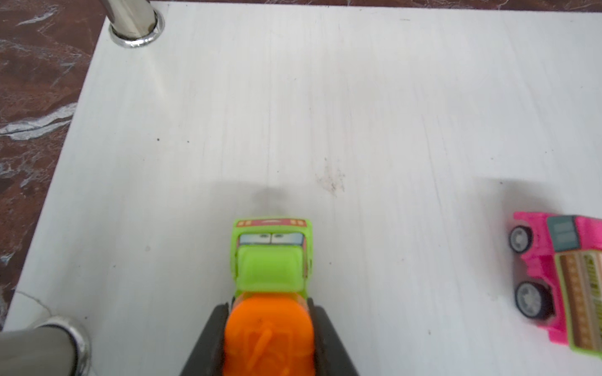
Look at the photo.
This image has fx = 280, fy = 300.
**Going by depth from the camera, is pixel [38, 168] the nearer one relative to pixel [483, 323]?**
no

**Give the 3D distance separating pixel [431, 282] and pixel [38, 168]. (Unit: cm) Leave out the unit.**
25.4

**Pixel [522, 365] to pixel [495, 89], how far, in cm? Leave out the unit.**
12.2

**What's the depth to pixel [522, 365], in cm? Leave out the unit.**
12.1

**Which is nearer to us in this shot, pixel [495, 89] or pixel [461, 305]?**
pixel [461, 305]

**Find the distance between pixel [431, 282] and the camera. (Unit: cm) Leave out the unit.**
12.6

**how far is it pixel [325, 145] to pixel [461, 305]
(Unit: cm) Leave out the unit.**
8.4

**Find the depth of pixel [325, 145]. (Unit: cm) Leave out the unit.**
14.1

